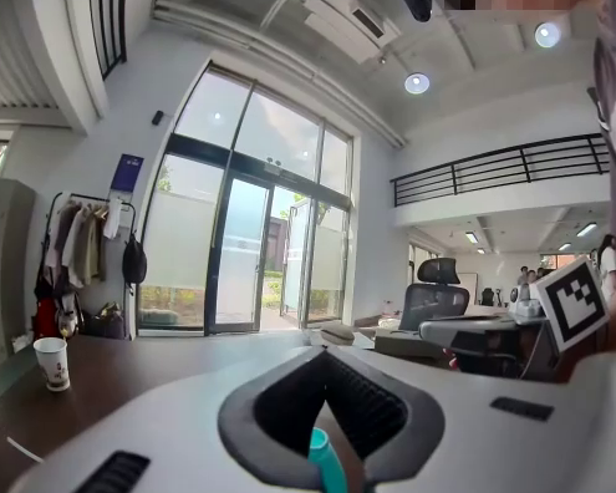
Is point (431, 305) nearer to the point the photo was taken from than point (383, 275)? (yes/no)
Answer:
yes
How far would I have to move to get from point (219, 204) to point (215, 290) in a straight line?
Answer:
about 1.16 m
what depth is point (234, 329) at
Answer:
about 2.45 m
Work out how far point (219, 204) is from the camera's viewpoint.
Answer:
about 2.45 m
I'd like the distance from the camera to point (188, 259).
Answer:
about 2.24 m
Point (196, 154) is how far from the camera?
Answer:
about 2.28 m
Distance from point (383, 275) to point (188, 259)?
Answer:
about 3.66 m
